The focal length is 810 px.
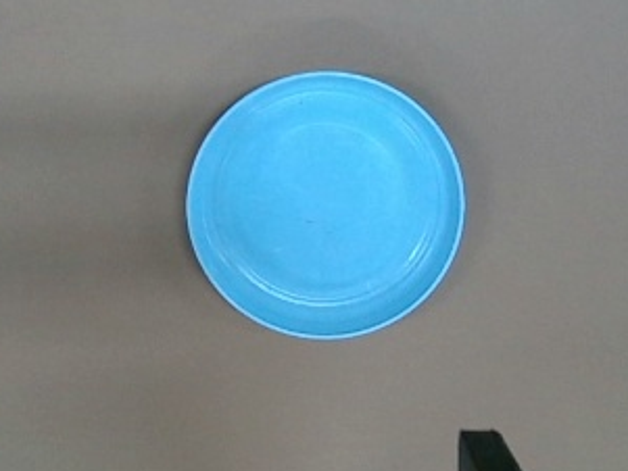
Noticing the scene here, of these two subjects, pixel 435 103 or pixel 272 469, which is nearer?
pixel 435 103

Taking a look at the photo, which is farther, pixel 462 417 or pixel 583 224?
pixel 462 417

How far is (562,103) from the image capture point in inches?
22.72

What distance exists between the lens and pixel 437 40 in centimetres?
56.2

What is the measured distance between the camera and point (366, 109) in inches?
22.45

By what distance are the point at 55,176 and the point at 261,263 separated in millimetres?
166

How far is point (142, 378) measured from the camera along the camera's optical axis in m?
0.64

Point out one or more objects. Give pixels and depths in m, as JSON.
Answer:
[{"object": "blue plate", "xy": [326, 205], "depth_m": 0.594}]

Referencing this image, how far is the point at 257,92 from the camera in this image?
0.55 m

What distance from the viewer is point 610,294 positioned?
622 mm

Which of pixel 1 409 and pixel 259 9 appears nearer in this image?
pixel 259 9

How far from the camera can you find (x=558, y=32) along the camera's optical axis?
0.56m

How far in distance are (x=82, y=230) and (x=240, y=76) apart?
6.60 inches

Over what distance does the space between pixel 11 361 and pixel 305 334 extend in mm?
234

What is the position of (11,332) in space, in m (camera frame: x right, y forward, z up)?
(-0.236, 0.627, -0.075)

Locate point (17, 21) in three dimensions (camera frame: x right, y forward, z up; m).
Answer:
(-0.212, 0.554, 0.152)

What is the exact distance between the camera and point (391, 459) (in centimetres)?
66.3

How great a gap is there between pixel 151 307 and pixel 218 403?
0.308 feet
